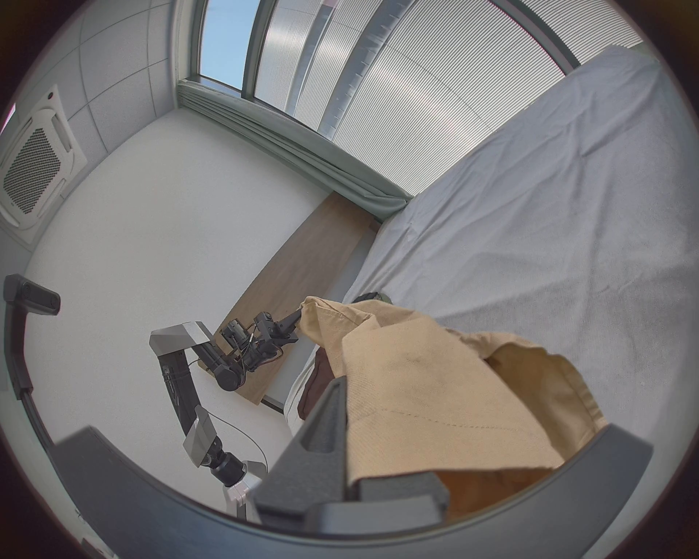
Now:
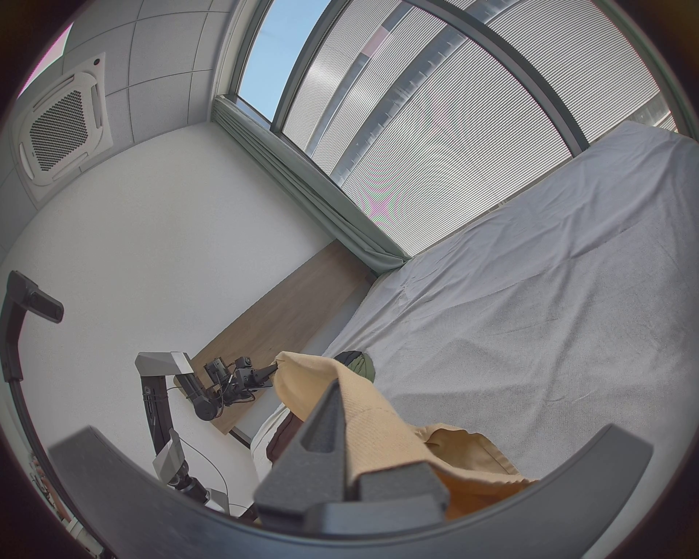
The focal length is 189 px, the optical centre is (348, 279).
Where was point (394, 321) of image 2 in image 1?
[406, 255]
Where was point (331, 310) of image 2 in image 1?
[340, 263]
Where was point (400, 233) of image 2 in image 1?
[398, 173]
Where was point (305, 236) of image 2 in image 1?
[301, 194]
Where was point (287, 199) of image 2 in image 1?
[275, 162]
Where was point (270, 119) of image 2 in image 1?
[239, 87]
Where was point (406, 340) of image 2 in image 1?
[422, 269]
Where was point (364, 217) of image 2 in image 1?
[358, 162]
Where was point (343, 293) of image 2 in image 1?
[350, 244]
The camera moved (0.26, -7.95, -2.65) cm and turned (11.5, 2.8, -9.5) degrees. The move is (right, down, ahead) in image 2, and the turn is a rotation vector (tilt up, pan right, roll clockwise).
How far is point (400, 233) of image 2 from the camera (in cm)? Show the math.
Match in image 1: (398, 173)
Lens distortion: too large to triangulate
Depth: about 132.0 cm
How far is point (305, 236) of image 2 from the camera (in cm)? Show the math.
Match in image 1: (301, 194)
Lens distortion: small
Corrected for the turn = (301, 194) rotated by (-11.5, -2.8, 9.5) degrees = (306, 229)
Parallax in y = 229 - 236 = -7 px, too small to triangulate
Depth: about 147.3 cm
